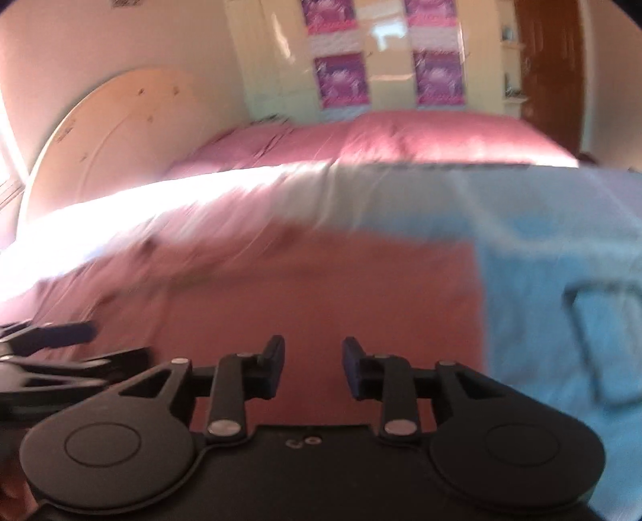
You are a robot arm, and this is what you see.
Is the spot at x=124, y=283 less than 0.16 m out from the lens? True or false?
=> false
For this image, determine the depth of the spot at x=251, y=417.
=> ~0.152 m
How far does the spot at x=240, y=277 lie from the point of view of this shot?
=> ~0.247 m
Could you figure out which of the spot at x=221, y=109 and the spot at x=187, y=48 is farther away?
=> the spot at x=221, y=109
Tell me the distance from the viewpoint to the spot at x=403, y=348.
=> ~0.169 m
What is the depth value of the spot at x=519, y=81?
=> ~1.776 m
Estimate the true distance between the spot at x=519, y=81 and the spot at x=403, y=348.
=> ~2.976 m
